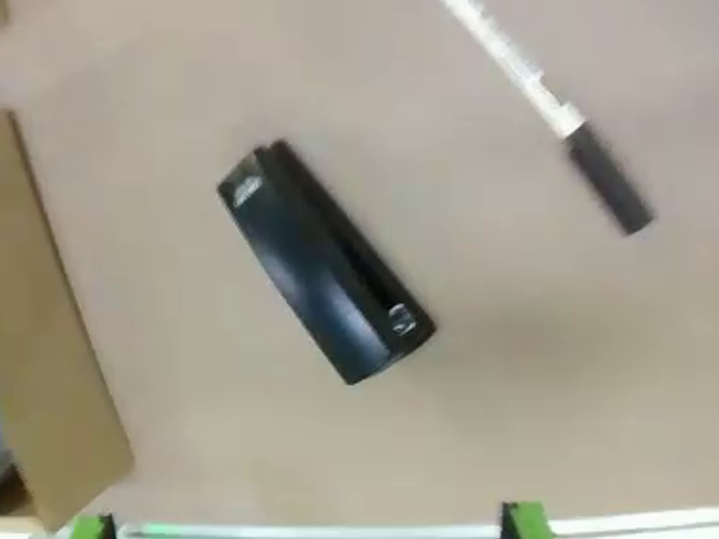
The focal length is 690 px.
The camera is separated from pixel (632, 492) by 12.4 inches.
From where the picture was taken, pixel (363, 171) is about 12.6 inches away.
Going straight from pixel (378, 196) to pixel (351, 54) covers 2.7 inches.
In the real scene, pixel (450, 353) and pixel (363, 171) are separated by 3.8 inches, point to point.
